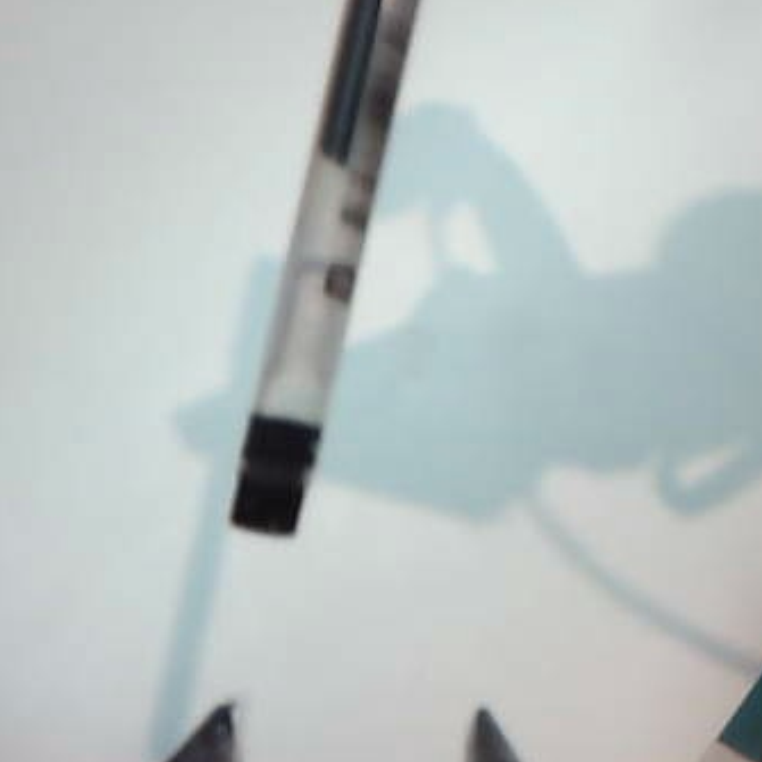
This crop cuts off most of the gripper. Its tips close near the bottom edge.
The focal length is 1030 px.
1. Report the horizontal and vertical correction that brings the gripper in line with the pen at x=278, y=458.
8 mm to the left, 18 mm up.
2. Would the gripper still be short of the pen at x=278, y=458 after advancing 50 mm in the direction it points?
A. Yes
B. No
B
